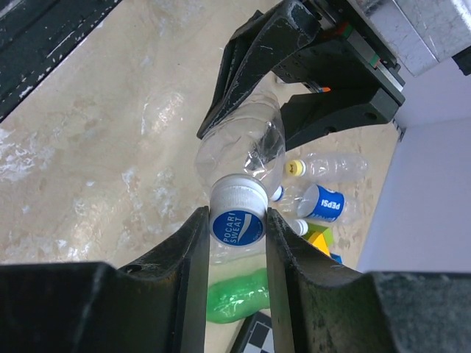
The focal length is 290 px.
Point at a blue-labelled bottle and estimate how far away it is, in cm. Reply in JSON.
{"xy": [239, 161], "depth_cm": 16.0}
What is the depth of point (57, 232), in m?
0.332
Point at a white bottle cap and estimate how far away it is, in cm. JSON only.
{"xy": [239, 198], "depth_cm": 13.7}
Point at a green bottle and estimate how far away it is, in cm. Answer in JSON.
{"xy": [236, 298], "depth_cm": 42.0}
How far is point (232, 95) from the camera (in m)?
0.191
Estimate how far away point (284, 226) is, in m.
0.116
